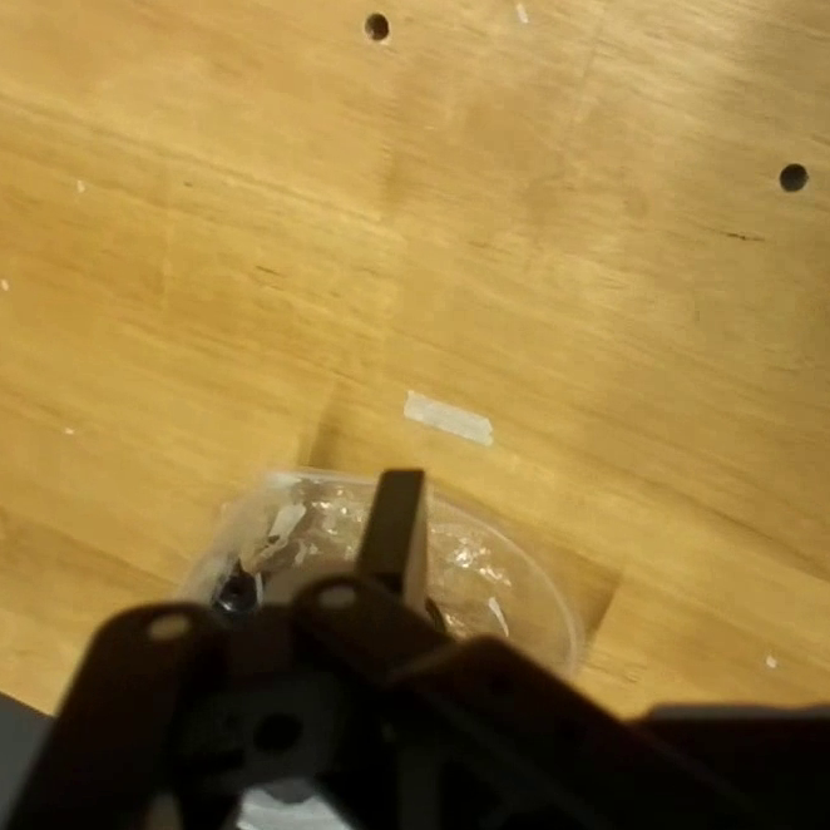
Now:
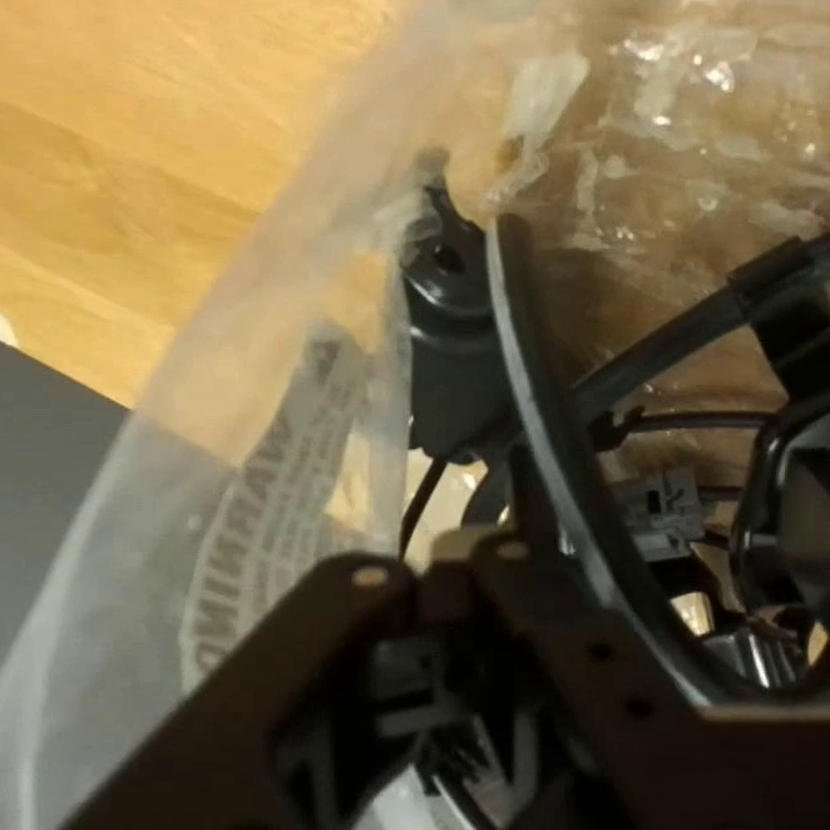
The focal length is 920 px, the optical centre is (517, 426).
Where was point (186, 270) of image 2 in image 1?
[56, 584]
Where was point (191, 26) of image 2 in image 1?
[101, 468]
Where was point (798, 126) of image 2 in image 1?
hidden
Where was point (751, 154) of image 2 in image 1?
hidden
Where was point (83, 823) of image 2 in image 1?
on the gripper
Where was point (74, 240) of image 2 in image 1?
out of view
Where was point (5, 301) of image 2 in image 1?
out of view
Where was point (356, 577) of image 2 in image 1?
on the gripper
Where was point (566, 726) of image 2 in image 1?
on the gripper
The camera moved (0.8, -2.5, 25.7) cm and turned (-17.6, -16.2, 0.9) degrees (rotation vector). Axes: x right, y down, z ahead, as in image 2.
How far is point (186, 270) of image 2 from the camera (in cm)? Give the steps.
Same point in image 1: (56, 584)
Lens distortion: small
With the camera's turn undone = (56, 584) rotated by (17.6, 16.2, -0.9) degrees = (351, 300)
Disparity in x = 351 - 186 = 165 px
Pixels from centre = 351 - 517 = -166 px
Depth = (focal length * move right - pixels from centre * move ahead) / disparity = (920 * 0.8 - (-166) * 25.7) / 165 = (736 - (-4266.2)) / 165 = 5002.2 / 165 = 30.3 cm
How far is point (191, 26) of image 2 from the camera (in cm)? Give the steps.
Same point in image 1: (101, 468)
Lens distortion: small
With the camera's turn undone = (101, 468) rotated by (17.6, 16.2, -0.9) degrees = (378, 191)
Disparity in x = 378 - 191 = 187 px
Pixels from centre = 378 - 517 = -139 px
Depth = (focal length * move right - pixels from centre * move ahead) / disparity = (920 * 0.8 - (-139) * 25.7) / 187 = (736 - (-3572.3)) / 187 = 4308.3 / 187 = 23.0 cm
